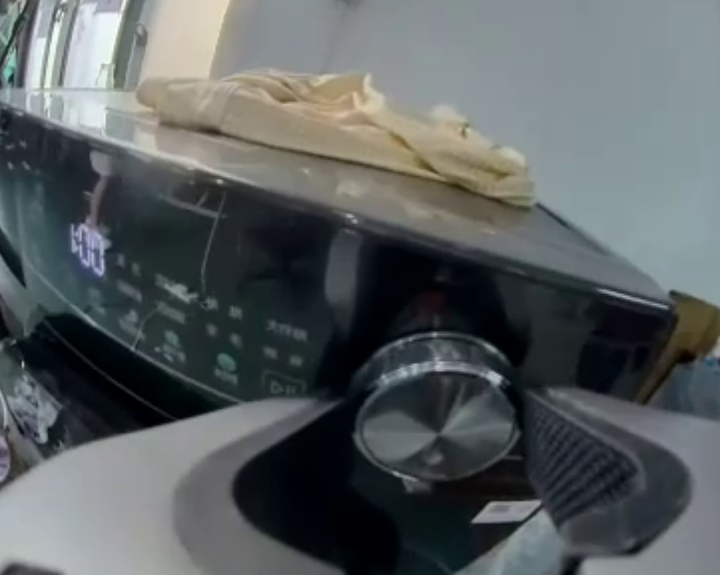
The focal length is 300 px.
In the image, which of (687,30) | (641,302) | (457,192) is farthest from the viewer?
(687,30)

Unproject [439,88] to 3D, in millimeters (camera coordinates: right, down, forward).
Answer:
(189, -524, 666)

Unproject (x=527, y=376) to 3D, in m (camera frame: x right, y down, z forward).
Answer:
(0.072, 0.042, 0.120)

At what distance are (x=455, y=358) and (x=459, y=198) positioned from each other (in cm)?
13.0

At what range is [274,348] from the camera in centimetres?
12.4

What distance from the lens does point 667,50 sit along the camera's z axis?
389 mm

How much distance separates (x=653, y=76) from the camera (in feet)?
1.46

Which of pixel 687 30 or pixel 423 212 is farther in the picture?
pixel 687 30

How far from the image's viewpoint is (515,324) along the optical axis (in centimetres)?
10.4

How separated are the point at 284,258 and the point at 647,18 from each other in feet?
3.58

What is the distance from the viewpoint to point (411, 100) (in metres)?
0.70

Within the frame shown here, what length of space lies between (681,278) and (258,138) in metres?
1.25

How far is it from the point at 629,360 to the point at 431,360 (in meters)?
0.09

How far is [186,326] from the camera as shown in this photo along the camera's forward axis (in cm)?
13.0

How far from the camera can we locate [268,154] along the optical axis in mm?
159

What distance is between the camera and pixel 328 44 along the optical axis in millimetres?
691

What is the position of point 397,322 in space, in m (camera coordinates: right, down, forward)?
(0.014, 0.013, 0.112)

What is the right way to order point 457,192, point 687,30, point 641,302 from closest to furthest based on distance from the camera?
point 641,302 → point 457,192 → point 687,30

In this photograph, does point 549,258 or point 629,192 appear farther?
point 629,192

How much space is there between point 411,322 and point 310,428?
0.05m

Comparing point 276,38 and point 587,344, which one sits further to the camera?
point 276,38

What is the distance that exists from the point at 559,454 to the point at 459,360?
49 millimetres

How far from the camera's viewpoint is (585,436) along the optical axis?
69mm
